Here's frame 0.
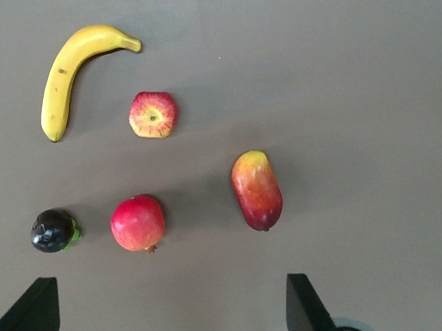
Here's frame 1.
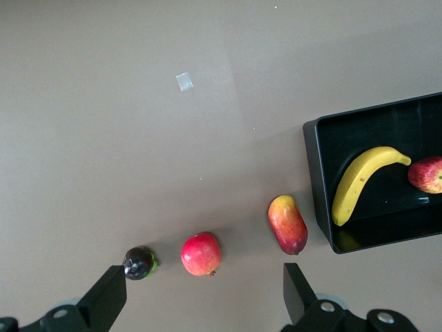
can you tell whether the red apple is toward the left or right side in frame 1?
Right
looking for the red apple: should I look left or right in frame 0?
Left
